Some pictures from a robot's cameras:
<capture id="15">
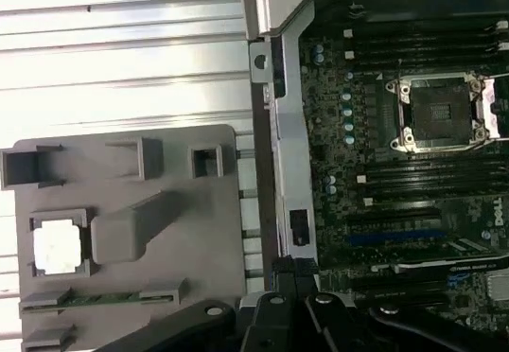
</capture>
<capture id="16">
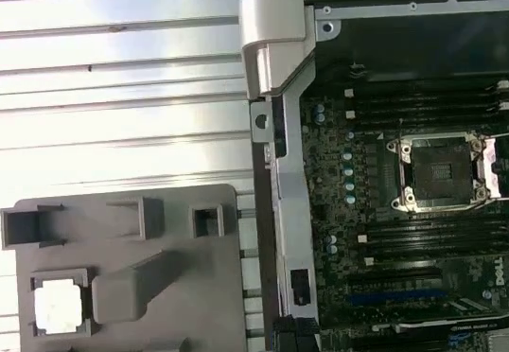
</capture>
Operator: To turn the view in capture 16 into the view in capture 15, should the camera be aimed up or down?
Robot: Down.
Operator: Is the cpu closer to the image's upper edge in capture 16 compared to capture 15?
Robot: No.
